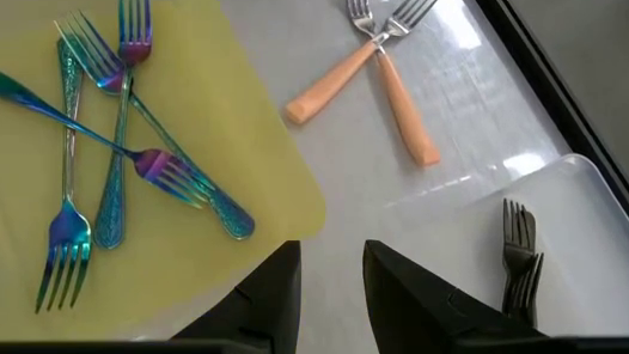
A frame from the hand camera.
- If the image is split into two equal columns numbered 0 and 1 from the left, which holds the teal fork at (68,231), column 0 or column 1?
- Column 0.
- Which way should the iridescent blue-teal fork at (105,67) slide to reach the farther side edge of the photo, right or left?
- Right.
